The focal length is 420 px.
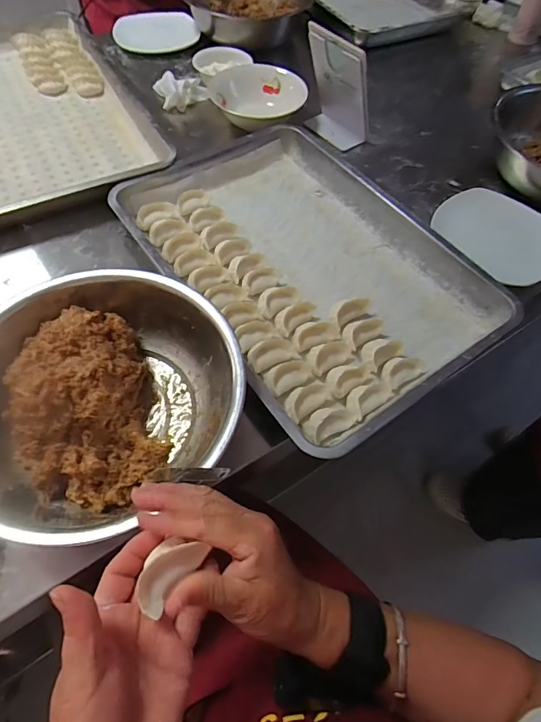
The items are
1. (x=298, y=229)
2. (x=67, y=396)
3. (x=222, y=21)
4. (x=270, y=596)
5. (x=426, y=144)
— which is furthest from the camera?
(x=222, y=21)

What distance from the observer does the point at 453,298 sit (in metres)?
0.570

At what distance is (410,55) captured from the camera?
3.034 ft

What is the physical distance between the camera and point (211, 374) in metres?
0.467

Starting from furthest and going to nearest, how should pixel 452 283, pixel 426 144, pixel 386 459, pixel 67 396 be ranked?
pixel 386 459, pixel 426 144, pixel 452 283, pixel 67 396

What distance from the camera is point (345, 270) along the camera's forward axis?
0.599 m

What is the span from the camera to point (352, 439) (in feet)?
1.385

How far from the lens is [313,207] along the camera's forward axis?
2.142 feet

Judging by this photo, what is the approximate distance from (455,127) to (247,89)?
390mm

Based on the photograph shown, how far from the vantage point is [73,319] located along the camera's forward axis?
0.439 meters

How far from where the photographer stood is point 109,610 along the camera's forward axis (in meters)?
0.266

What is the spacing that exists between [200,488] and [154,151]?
575 mm

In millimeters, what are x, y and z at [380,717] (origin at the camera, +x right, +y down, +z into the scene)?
(77, 251, 297)

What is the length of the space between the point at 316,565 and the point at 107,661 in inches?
10.52

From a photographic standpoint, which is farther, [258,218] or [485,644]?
[258,218]

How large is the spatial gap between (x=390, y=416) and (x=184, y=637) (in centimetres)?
26.9

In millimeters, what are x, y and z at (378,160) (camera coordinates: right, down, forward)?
(185, -345, 727)

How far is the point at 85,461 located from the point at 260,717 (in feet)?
0.812

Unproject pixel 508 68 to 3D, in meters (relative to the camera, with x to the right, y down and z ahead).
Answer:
(0.473, -0.580, 0.838)

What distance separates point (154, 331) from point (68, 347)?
10.7 cm

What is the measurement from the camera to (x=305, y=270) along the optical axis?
1.954 ft

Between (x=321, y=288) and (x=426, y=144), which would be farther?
(x=426, y=144)

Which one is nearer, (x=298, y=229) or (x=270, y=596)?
(x=270, y=596)
